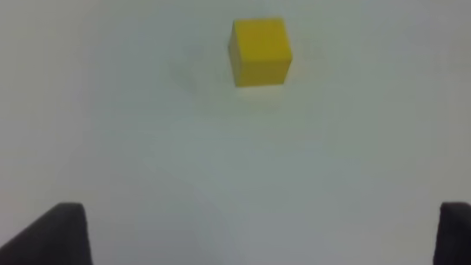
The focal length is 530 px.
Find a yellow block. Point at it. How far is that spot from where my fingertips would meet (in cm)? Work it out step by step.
Where the fingertips would meet: at (268, 219), depth ≈ 12.4 cm
Yellow block: at (260, 51), depth ≈ 38.6 cm
Ahead = object depth − fingertip depth = 38.6 − 12.4 = 26.2 cm
Right of the fingertips ≈ 0.1 cm
Down from the fingertips ≈ -5.9 cm
Straight-line distance = √(ahead² + right² + down²) = √(26.2² + 0.1² + (-5.9)²) = 26.9 cm
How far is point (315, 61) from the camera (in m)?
0.442
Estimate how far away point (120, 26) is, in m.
0.437
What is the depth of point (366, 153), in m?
0.397
